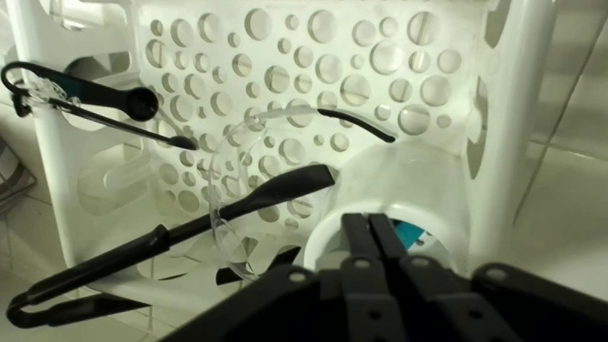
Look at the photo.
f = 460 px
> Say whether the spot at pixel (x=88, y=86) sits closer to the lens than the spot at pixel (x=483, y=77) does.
no
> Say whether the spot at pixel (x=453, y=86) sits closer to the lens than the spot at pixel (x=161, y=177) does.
yes
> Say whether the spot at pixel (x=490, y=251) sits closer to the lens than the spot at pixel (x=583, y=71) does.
yes
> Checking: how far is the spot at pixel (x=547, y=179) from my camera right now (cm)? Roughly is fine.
The depth is 36 cm.
